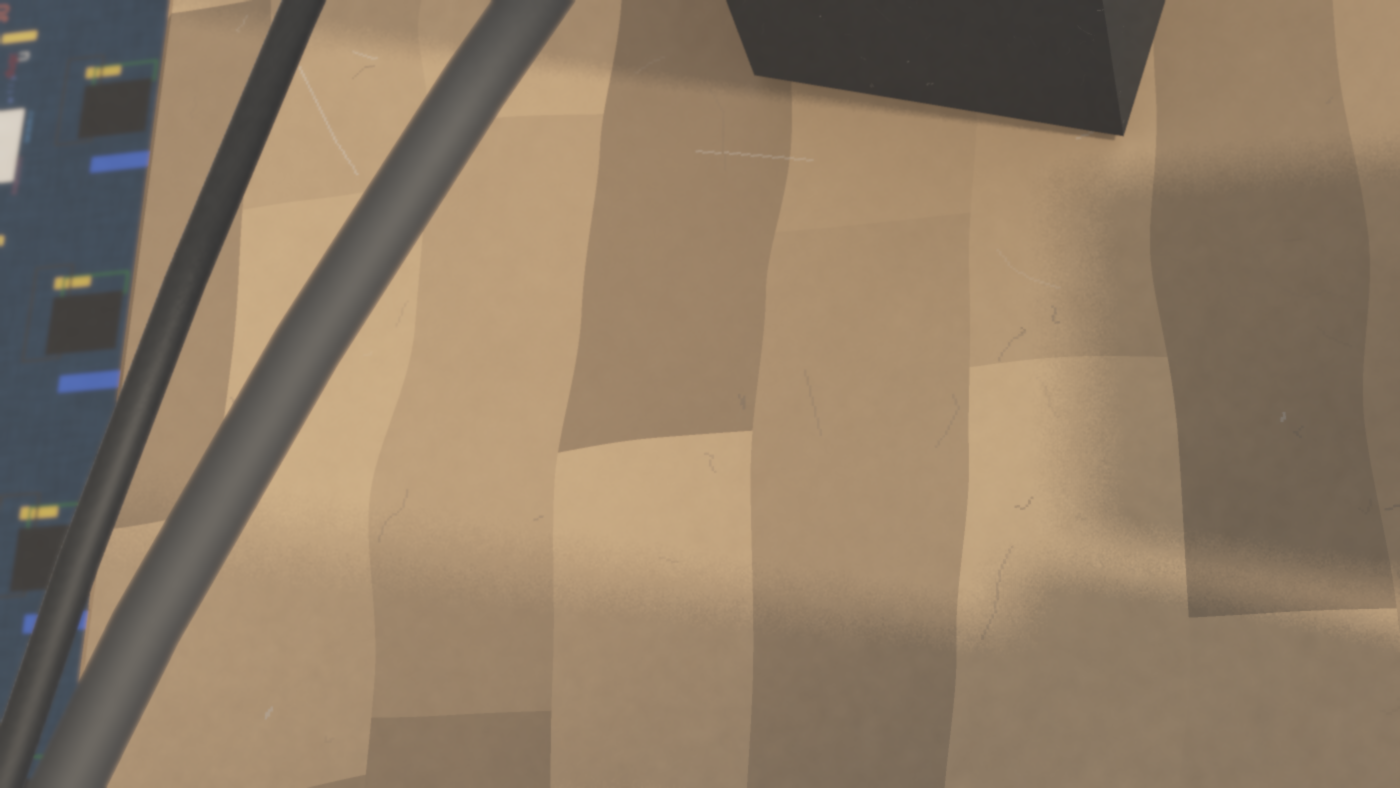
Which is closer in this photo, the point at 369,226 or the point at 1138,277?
the point at 369,226

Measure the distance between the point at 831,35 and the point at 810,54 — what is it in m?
0.011

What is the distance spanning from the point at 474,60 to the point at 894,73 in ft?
1.089

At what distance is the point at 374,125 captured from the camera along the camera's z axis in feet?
1.814

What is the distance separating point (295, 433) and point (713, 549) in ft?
1.004

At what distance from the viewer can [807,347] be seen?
1.654 ft

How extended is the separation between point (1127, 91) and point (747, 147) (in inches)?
3.12

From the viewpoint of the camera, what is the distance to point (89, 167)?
1619 mm

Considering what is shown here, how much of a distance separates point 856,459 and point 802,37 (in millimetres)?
88

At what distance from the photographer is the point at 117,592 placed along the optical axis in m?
0.515

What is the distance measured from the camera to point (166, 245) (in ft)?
1.809

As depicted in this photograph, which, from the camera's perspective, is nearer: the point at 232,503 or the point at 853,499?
the point at 232,503

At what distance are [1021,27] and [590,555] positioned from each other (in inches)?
5.14

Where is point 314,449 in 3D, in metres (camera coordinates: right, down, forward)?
(-0.079, 0.011, 0.520)

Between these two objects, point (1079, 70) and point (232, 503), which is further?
point (1079, 70)

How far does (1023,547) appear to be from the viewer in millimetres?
475

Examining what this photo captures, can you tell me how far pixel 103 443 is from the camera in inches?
9.74

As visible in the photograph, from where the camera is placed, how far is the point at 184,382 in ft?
1.753

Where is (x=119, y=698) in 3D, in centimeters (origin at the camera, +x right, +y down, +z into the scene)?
(-4.2, 2.2, 18.4)

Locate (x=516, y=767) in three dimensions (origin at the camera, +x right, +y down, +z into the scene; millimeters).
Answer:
(-34, 70, 479)

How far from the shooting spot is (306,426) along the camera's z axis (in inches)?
20.58
